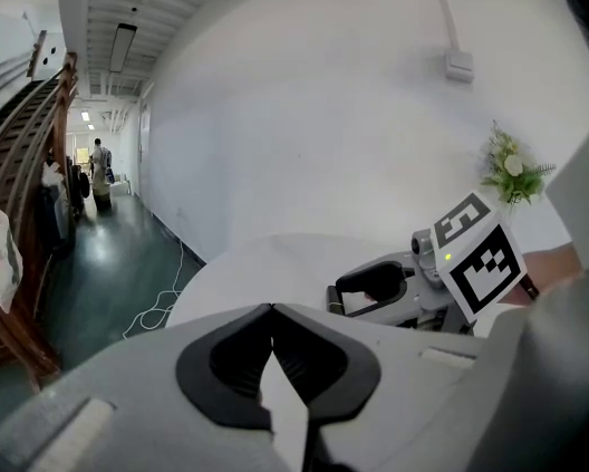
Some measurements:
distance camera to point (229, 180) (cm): 86
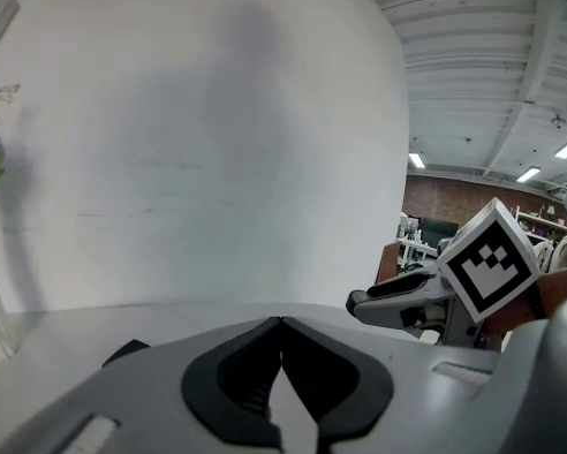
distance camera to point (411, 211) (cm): 373
